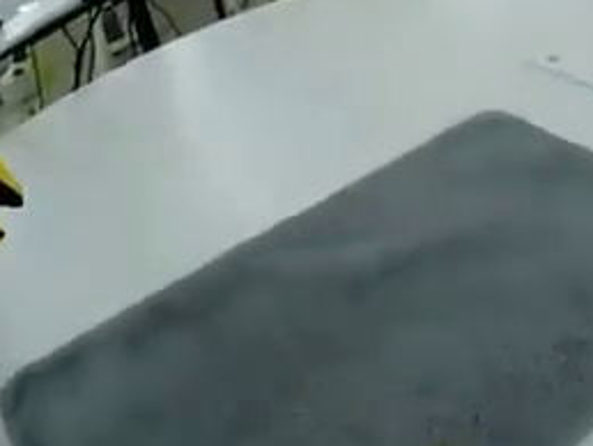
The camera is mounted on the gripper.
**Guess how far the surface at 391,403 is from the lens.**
19.2cm

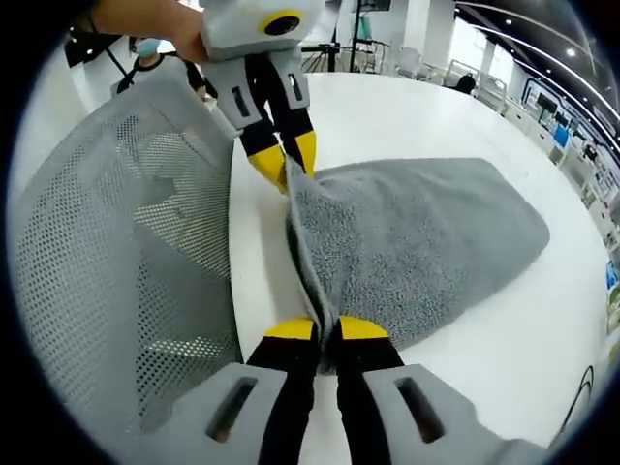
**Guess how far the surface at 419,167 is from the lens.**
24.0cm

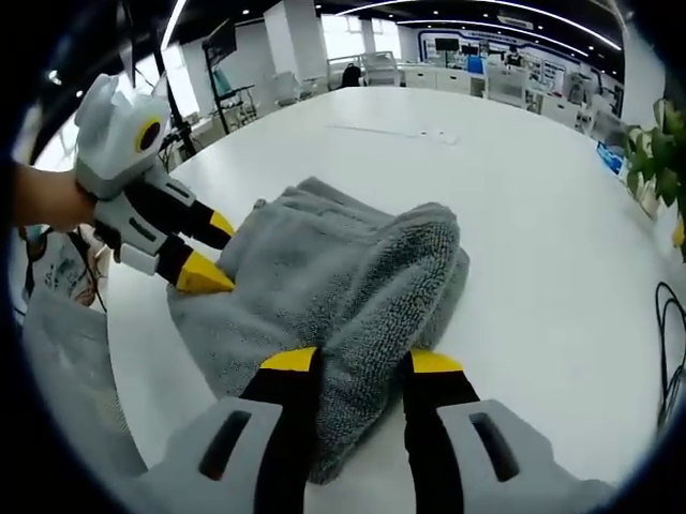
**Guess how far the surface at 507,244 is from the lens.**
17.4cm

